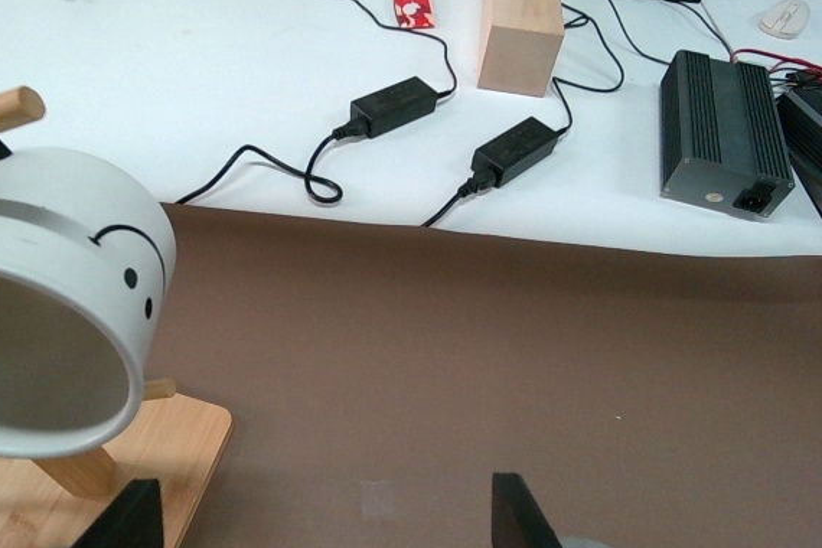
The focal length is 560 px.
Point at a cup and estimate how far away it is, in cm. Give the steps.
Position in the image: (23, 309)
Endpoints: (37, 149), (37, 457)
Apparent size = 457 - 149 = 308 px
True size ≈ 11.7 cm
Distance from the camera = focal length × true size / apparent size = 560 × 11.7 / 308 = 21.3 cm
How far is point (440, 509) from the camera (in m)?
0.413
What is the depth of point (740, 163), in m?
0.621
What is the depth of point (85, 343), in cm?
22.0
